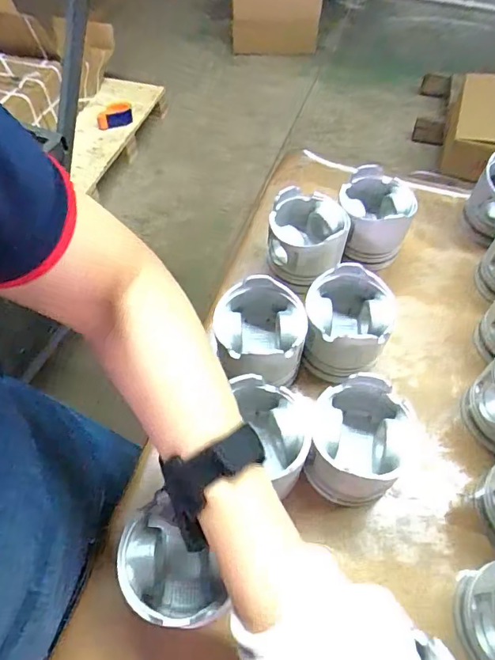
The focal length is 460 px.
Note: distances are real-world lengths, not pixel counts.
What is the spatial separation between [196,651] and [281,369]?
24.3 cm

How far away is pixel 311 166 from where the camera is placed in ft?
2.286

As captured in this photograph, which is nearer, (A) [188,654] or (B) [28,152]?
(B) [28,152]

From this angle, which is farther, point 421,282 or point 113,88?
point 113,88

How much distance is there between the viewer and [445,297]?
58.6cm

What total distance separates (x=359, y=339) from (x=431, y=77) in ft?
7.420

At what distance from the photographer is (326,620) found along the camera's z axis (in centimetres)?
27.5

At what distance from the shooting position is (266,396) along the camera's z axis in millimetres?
427

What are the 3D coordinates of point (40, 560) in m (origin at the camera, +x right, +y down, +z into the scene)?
(-0.136, 0.152, 0.306)

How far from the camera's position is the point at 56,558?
333mm

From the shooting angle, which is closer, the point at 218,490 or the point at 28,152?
the point at 28,152

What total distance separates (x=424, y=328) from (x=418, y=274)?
0.089 metres

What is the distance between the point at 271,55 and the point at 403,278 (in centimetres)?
208.8

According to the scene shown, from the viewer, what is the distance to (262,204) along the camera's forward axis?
0.659m

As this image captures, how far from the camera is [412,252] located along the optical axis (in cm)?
60.7

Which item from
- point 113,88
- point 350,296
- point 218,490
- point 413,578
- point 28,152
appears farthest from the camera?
point 113,88

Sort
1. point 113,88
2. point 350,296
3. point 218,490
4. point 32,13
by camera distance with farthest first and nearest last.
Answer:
point 113,88 > point 32,13 > point 350,296 > point 218,490

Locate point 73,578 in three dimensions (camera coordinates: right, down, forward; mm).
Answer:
(-138, 196, 368)

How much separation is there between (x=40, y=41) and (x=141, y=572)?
1.814m

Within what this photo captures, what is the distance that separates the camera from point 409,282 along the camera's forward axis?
1.955 ft

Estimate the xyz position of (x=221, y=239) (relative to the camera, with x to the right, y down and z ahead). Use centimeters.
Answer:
(-8.8, -31.2, 160.0)

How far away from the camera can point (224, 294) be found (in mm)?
465

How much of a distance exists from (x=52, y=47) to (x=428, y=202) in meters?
1.503
